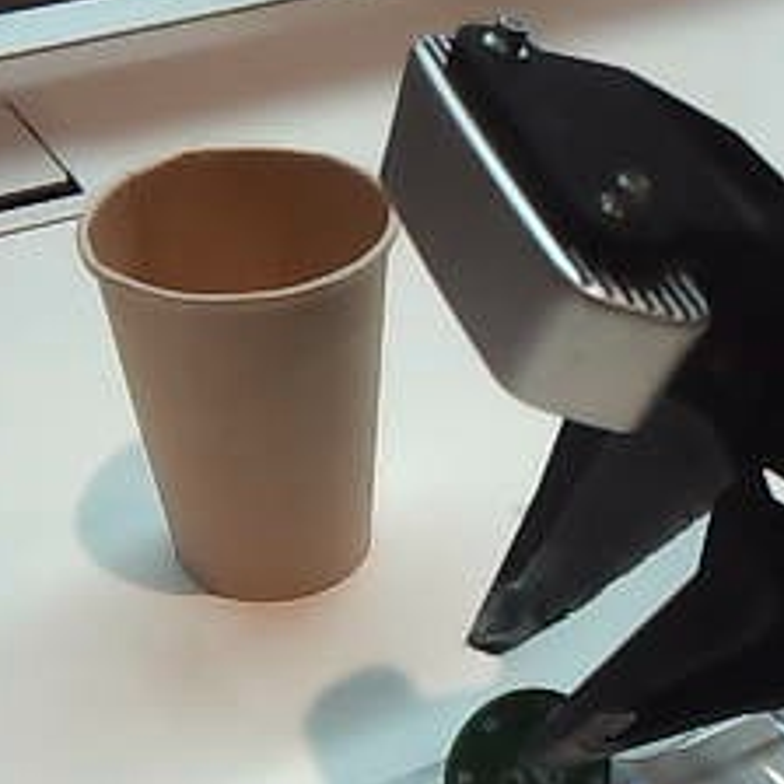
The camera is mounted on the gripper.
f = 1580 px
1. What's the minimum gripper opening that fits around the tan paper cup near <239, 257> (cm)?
5.8
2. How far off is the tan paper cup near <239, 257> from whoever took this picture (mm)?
405
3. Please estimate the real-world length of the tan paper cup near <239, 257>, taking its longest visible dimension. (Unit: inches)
4.3
